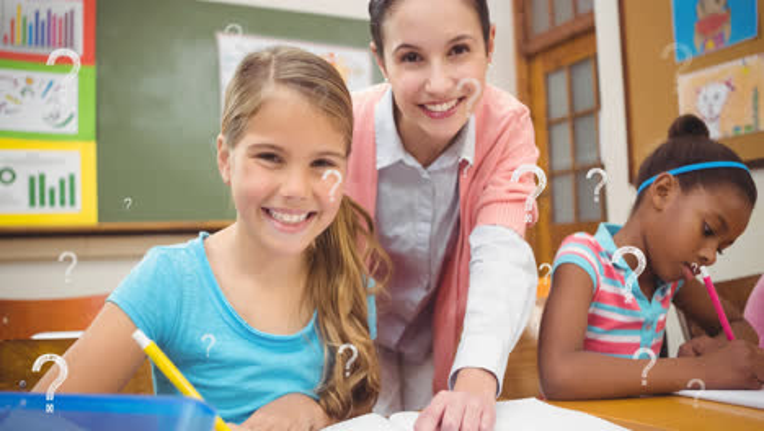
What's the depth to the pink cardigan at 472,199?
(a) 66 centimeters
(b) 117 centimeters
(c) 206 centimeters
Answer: (b)
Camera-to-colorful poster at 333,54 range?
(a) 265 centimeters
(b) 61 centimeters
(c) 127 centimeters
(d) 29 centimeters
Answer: (a)
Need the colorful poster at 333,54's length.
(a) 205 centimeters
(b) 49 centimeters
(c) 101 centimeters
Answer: (b)
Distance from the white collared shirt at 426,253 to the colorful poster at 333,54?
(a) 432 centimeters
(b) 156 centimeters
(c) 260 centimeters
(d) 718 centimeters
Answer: (b)
